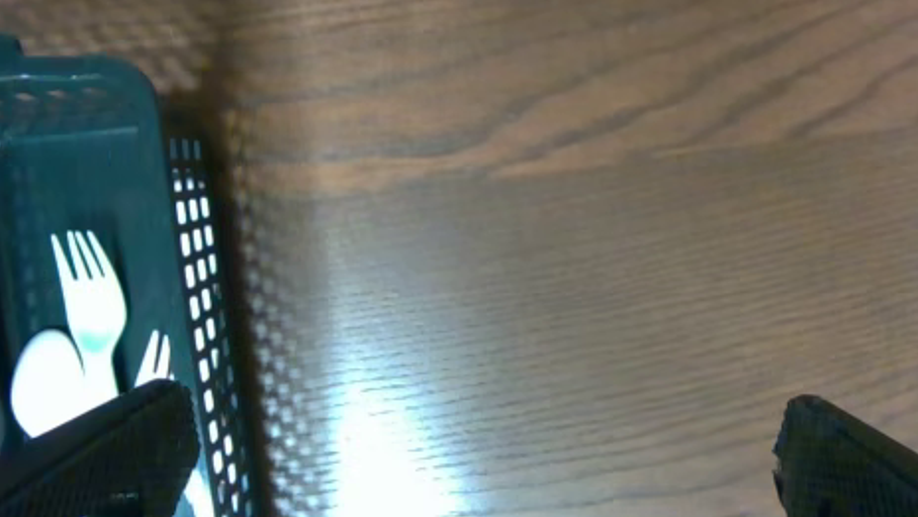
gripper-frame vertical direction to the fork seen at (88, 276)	down
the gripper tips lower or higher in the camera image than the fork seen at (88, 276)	lower
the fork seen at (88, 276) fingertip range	0.258 meters
